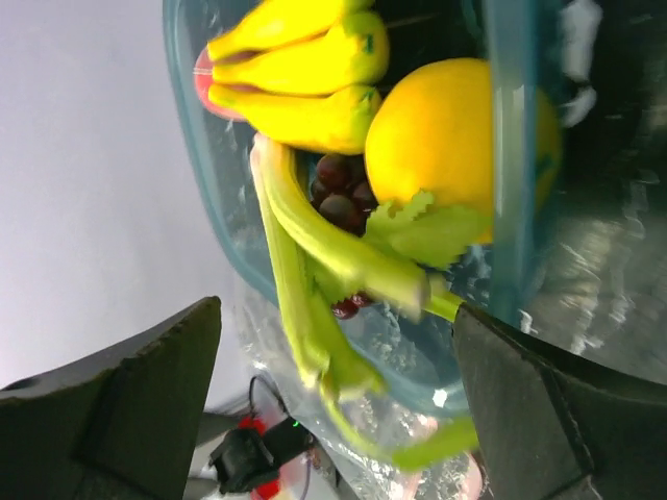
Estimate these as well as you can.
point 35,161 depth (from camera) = 561 mm
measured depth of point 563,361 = 89 mm
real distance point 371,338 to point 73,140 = 508 mm
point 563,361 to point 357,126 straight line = 136 mm
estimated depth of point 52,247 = 626 mm
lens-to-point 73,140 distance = 573 mm
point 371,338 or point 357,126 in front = point 357,126
